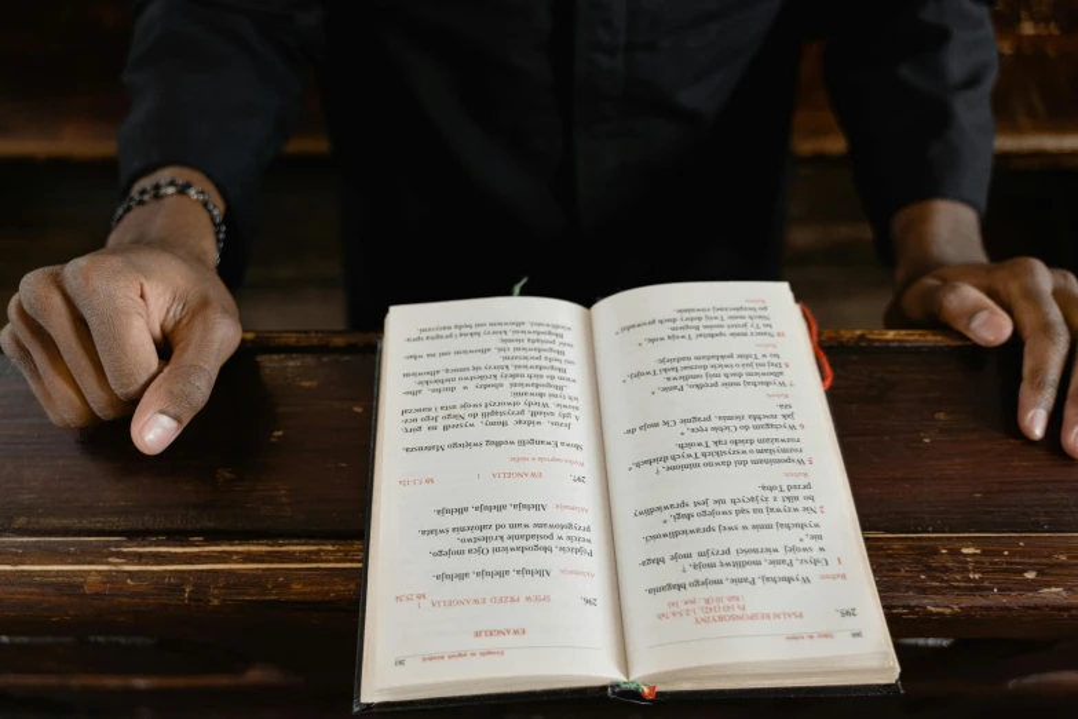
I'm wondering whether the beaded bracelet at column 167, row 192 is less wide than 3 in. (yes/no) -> yes
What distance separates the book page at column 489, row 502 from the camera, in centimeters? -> 50.5 cm or so.
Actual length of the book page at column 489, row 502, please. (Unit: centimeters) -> Around 17.0 cm, longest side.
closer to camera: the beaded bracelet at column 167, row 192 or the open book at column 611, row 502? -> Looks like the open book.
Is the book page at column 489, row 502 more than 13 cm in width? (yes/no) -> no
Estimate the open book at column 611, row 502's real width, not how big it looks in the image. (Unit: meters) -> 0.212 m, roughly.
